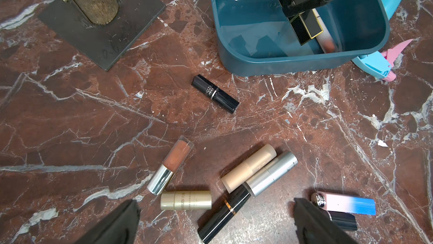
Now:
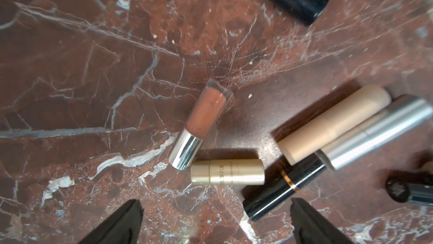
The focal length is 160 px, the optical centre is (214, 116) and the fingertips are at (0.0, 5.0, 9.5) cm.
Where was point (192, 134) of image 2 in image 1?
[166, 167]
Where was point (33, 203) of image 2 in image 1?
[4, 239]
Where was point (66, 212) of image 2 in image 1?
out of view
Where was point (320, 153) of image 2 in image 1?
[246, 184]
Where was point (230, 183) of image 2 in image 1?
[188, 207]
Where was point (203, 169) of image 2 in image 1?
[170, 196]
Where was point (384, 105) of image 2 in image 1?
[274, 155]
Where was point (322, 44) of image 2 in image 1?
[241, 123]
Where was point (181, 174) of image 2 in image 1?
[152, 206]
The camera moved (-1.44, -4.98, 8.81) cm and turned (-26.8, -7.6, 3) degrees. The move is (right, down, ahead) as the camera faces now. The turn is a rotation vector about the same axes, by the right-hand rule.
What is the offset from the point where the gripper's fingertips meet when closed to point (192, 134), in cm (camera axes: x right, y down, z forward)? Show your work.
Same point in image 1: (166, 167)
Lens distortion: small, but non-square pixels can throw off triangulation
Depth ≈ 12.7 cm
Right of the camera = (x - centre x) * depth / focal length = (192 - 214) * 12.7 / 160 = -1.7 cm
Down from the camera = (y - centre y) * depth / focal length = (134 - 116) * 12.7 / 160 = 1.4 cm
From the fingertips = (right, down, depth) - fingertips = (-1.7, 1.4, 12.7) - (0.0, 5.0, 9.5) = (-1.7, -3.6, 3.2) cm
Is that point where the fingertips would close? no
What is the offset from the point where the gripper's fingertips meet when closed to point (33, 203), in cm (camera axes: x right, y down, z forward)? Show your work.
Same point in image 1: (4, 239)
Lens distortion: small
Without the rotation = (4, 239) rotated by (26.8, 7.6, -3) degrees = (87, 145)
Shift in y = 145 - 203 = -58 px
Pixels from centre = 145 - 116 = 29 px
Depth = (focal length * move down - pixels from centre * move ahead) / shift = (160 * (-4.98) - 29 * 8.81) / (-58) = (-796.8 - 255.49) / (-58) = -1052.29 / (-58) = 18.1 cm
Right of the camera ≈ -20.7 cm
Down from the camera ≈ 9.2 cm
From the fingertips = (right, down, depth) - fingertips = (-20.7, 9.2, 18.1) - (0.0, 5.0, 9.5) = (-20.7, 4.2, 8.6) cm
Is that point where the fingertips would close? no
